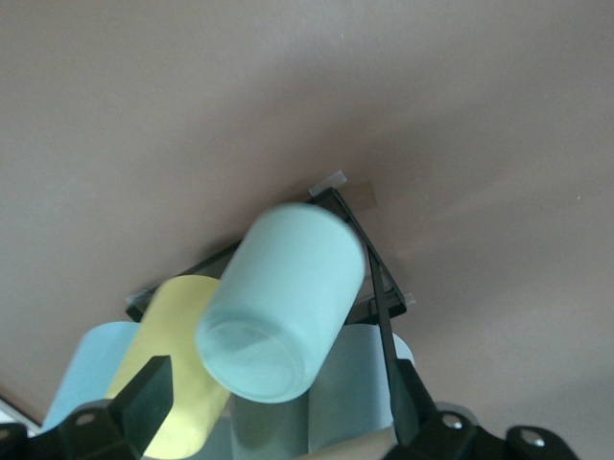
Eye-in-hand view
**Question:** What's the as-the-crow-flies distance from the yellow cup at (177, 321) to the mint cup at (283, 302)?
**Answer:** ~3.0 inches

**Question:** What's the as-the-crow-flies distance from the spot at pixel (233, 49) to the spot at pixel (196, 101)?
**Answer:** ~1.8 inches

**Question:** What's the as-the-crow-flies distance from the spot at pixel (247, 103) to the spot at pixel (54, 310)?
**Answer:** ~11.2 inches

